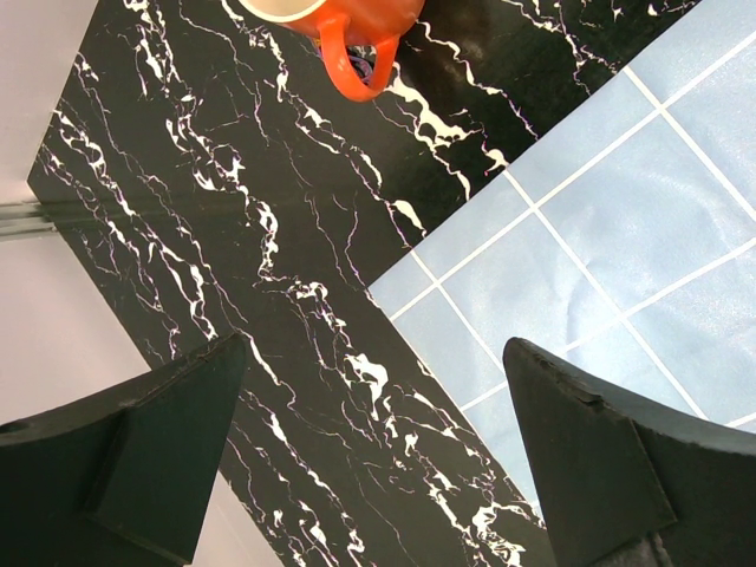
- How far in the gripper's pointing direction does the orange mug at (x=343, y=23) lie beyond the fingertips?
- 15.9 cm
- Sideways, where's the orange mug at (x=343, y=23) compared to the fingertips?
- Left by 1.7 cm
